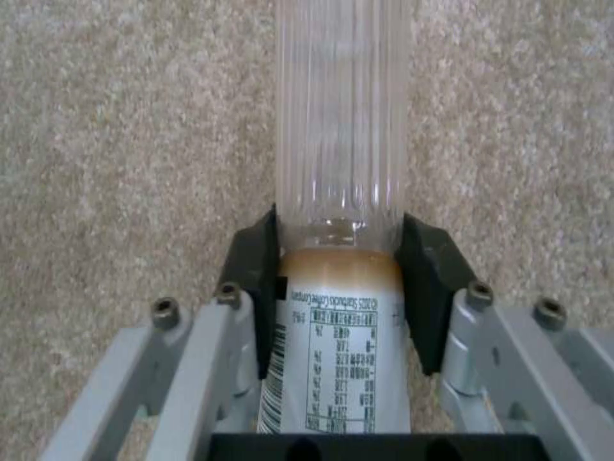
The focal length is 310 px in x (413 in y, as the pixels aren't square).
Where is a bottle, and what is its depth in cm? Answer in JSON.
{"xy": [336, 380], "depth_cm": 9.6}
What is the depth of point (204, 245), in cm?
14.6
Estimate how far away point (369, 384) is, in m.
0.097
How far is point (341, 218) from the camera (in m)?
0.114
